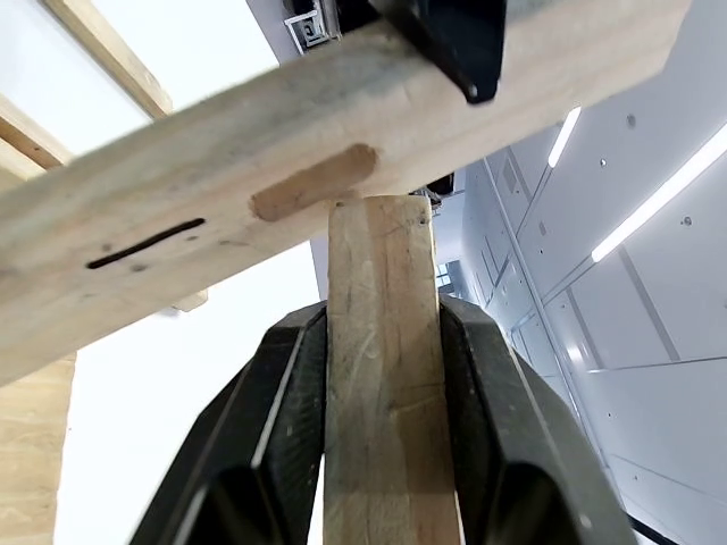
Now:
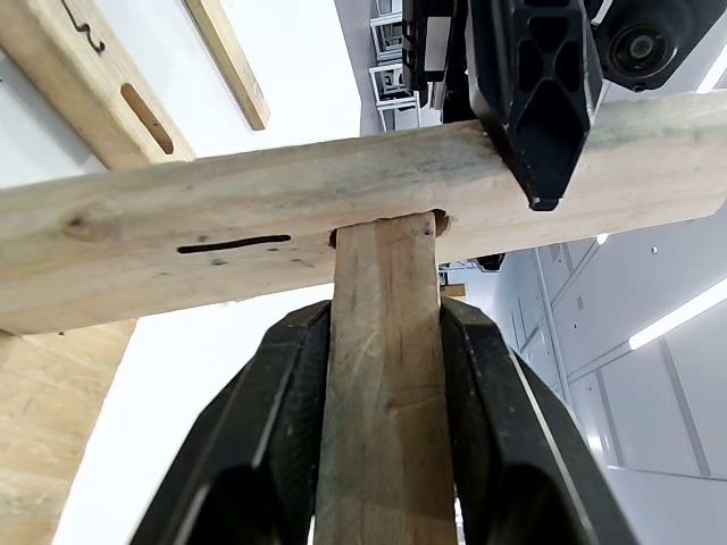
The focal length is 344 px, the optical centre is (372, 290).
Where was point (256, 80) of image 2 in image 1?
[146, 66]
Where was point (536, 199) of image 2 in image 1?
moved
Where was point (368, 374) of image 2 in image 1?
moved
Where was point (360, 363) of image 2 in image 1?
moved
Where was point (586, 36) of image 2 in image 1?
out of view
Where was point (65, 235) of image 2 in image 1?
out of view
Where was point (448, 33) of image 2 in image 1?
out of view
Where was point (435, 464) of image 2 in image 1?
on the gripper
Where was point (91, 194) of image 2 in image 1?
out of view
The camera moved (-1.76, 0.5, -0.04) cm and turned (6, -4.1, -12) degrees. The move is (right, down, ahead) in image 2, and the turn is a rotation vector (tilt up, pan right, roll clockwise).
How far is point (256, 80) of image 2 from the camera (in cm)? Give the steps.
In image 1: (146, 66)
Lens distortion: small
Corrected for the turn = (146, 66) rotated by (-6, 4.1, 12) degrees = (234, 86)
Shift in x = 234 - 256 = -22 px
Pixels from centre = 234 - 372 = -138 px
Depth = (focal length * move right - pixels from centre * move ahead) / shift = (344 * (-1.76) - (-138) * (-0.04)) / (-22) = (-605.44 - 5.52) / (-22) = -610.96 / (-22) = 27.8 cm
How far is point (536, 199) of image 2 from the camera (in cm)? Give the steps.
In image 1: it moved, so can't triangulate
Estimated depth ≈ 8.1 cm
